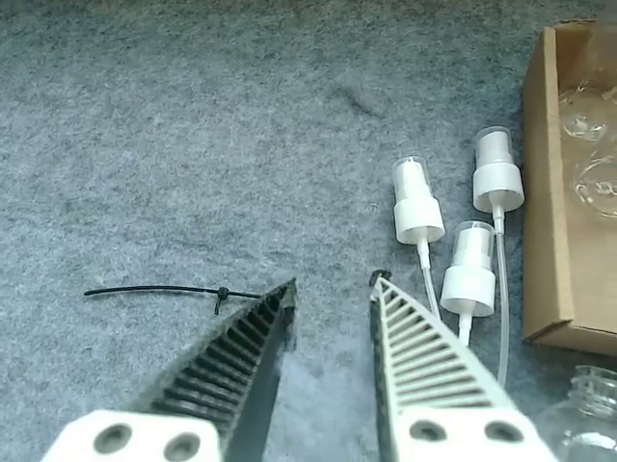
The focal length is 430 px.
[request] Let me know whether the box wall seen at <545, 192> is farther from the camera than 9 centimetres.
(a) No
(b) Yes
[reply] (b)
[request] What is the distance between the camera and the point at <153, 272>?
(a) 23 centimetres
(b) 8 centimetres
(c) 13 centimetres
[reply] (a)
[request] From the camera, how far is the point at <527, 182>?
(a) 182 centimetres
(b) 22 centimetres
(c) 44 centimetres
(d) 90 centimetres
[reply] (b)
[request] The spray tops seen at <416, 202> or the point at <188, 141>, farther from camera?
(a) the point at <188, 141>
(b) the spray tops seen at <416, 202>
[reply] (a)
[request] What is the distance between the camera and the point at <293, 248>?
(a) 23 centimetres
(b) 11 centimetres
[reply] (a)
